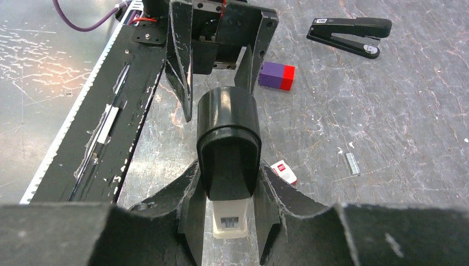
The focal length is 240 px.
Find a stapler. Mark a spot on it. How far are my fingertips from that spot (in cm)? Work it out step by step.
Where the fingertips would meet: at (230, 160), depth ≈ 15.0 cm
Stapler: at (368, 27), depth ≈ 45.1 cm
Ahead = object depth − fingertip depth = 45.1 − 15.0 = 30.1 cm
Right of the fingertips ≈ 25.9 cm
Down from the fingertips ≈ -21.8 cm
Total distance = √(ahead² + right² + down²) = √(30.1² + 25.9² + (-21.8)²) = 45.3 cm
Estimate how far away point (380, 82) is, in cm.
46.2
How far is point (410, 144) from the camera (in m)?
0.400
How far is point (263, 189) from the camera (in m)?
0.098
